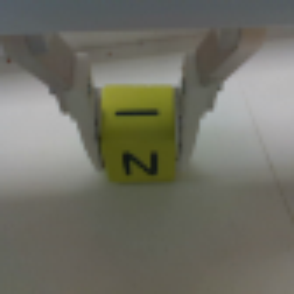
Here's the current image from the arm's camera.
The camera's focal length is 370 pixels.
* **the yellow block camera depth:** 170 millimeters
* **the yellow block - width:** 33 millimeters
